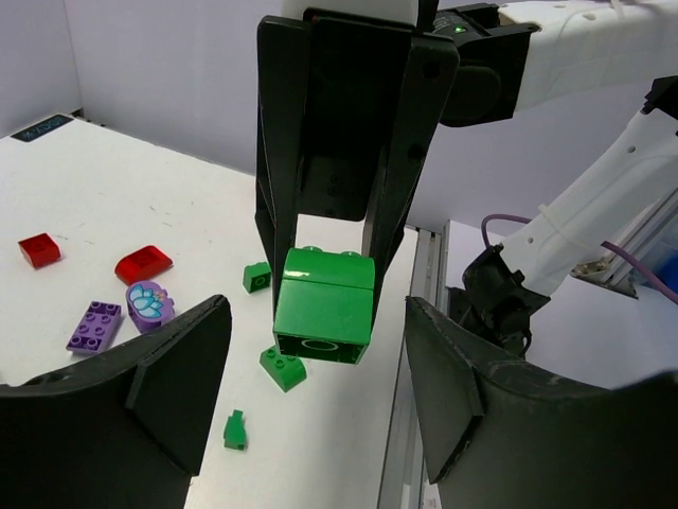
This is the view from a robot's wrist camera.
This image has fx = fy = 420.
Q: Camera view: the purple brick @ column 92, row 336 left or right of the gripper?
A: left
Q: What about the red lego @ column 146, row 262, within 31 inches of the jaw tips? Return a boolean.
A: true
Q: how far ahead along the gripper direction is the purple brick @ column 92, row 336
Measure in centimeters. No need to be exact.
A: 13 centimeters
